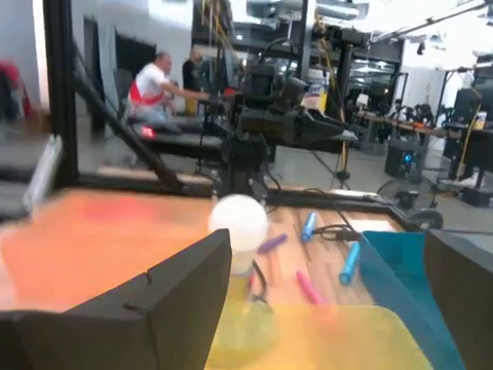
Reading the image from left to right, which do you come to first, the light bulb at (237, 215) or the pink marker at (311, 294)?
the light bulb
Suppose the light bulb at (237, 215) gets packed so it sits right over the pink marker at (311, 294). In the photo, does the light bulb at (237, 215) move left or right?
right
